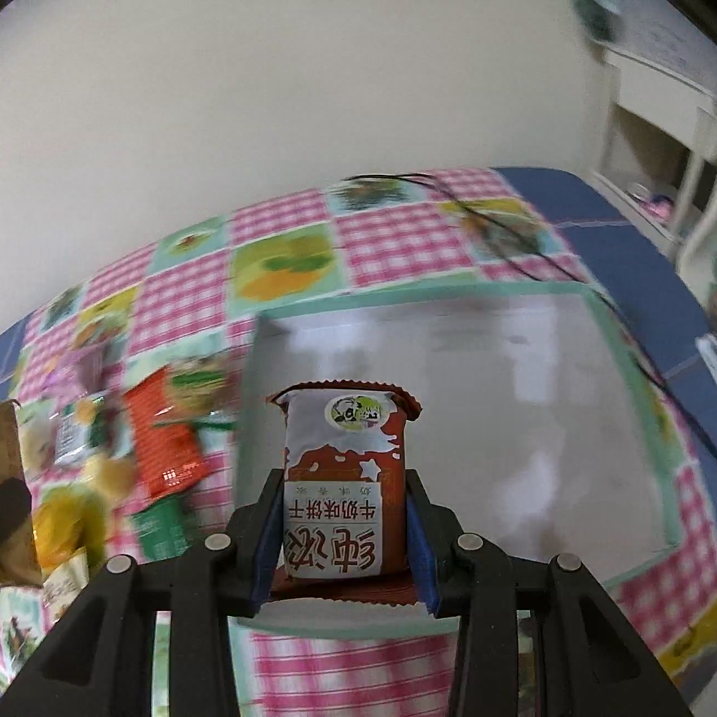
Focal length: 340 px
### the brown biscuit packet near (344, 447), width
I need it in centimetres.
3.8 cm or so.

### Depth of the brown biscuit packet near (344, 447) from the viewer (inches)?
Roughly 4.2 in.

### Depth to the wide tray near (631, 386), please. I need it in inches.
Approximately 7.5 in.

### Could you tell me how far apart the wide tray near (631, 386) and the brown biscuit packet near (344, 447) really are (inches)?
approx 9.5 in

